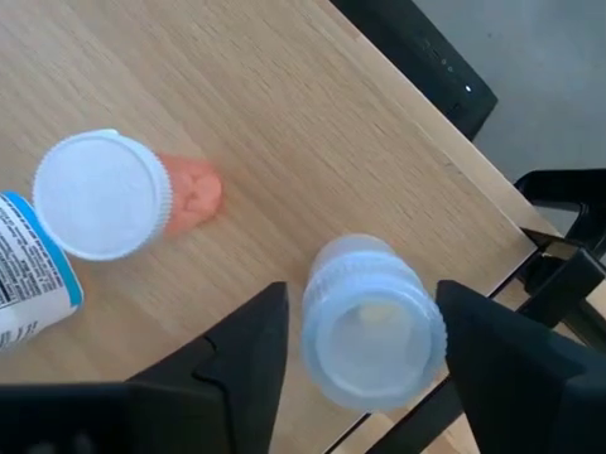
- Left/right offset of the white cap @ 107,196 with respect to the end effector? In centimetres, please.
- 5.5 centimetres to the left
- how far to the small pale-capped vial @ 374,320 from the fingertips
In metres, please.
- 0.019 metres
